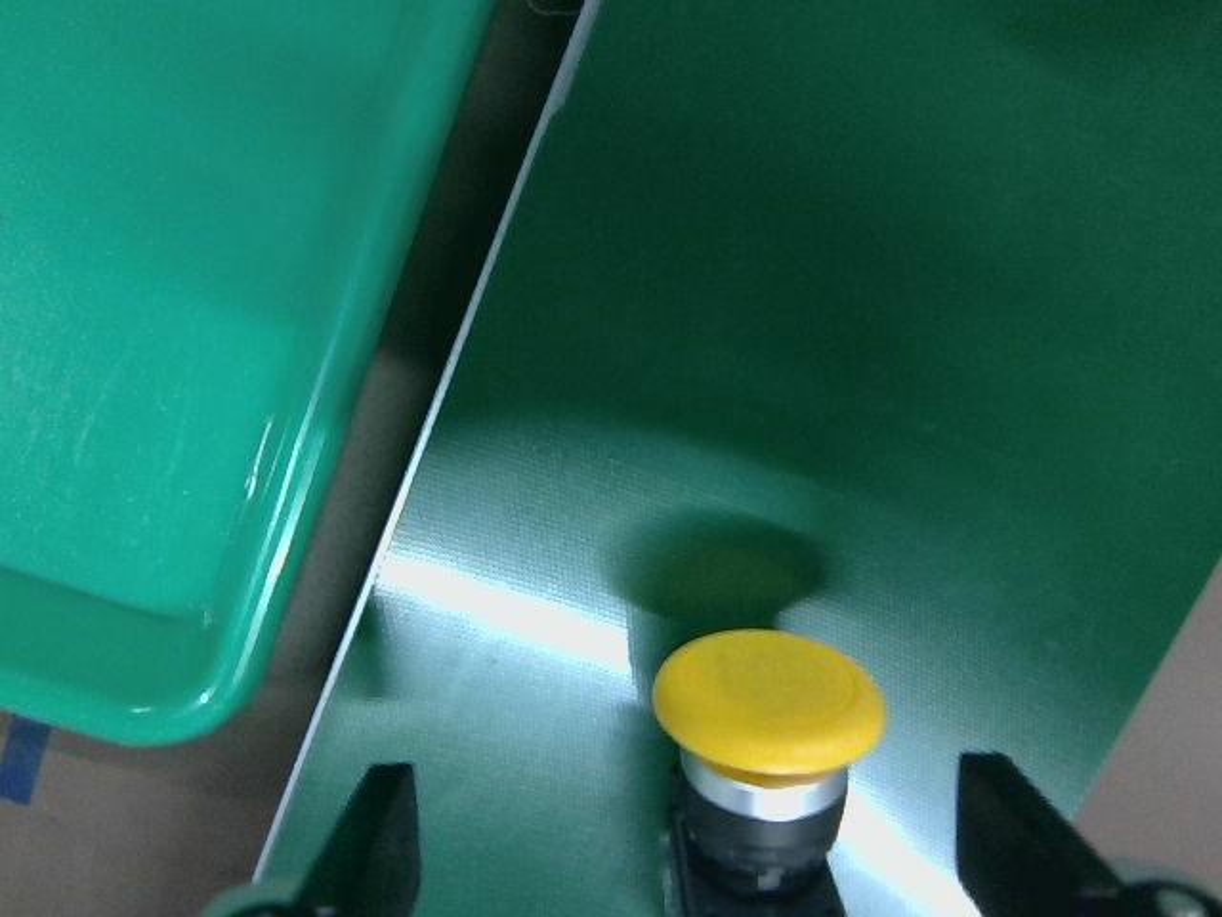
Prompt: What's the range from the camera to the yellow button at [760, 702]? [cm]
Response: 14.3 cm

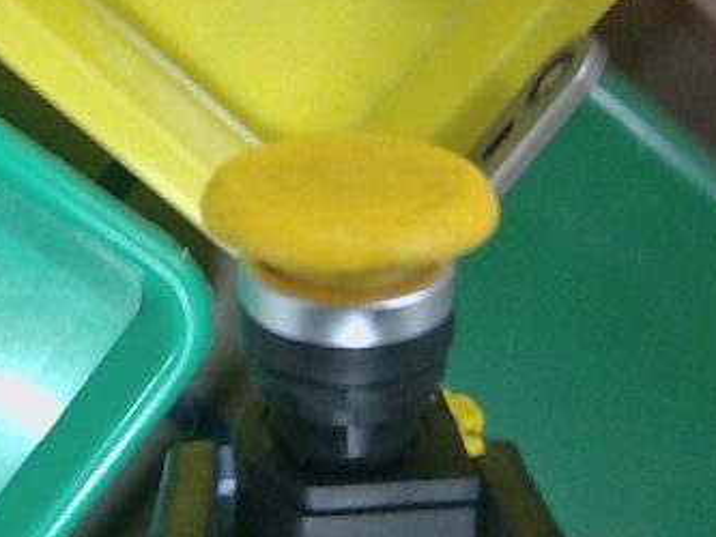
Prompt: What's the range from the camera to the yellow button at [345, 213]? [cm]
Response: 12.8 cm

